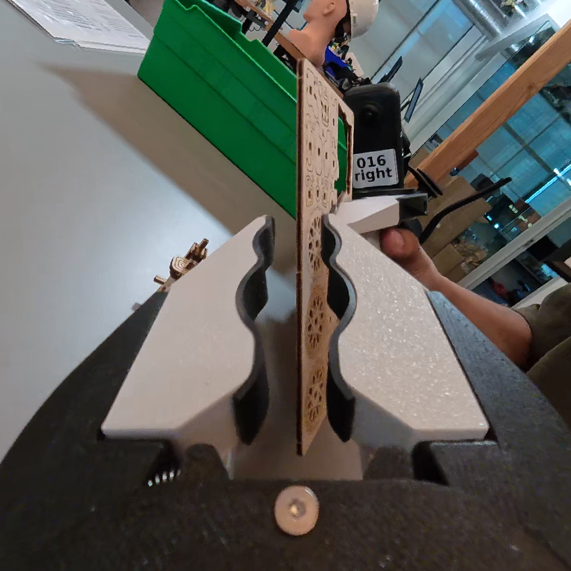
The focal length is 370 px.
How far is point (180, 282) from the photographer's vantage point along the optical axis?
0.329 ft

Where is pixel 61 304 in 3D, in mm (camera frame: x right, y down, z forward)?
(-103, 8, 179)

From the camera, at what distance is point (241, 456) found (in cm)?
19.1

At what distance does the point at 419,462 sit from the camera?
0.065 m

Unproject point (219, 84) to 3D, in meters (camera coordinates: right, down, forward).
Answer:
(-0.070, -0.220, 0.391)

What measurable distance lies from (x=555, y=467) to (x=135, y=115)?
1.288 feet

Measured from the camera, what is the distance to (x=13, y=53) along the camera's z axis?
0.282m

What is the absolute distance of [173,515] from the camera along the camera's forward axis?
0.053 m

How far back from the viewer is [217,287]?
98 millimetres

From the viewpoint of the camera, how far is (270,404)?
0.226 m

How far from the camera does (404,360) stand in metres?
0.077

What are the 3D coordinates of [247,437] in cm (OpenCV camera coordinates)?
(-0.7, 3.0, 7.9)

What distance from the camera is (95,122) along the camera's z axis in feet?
0.967
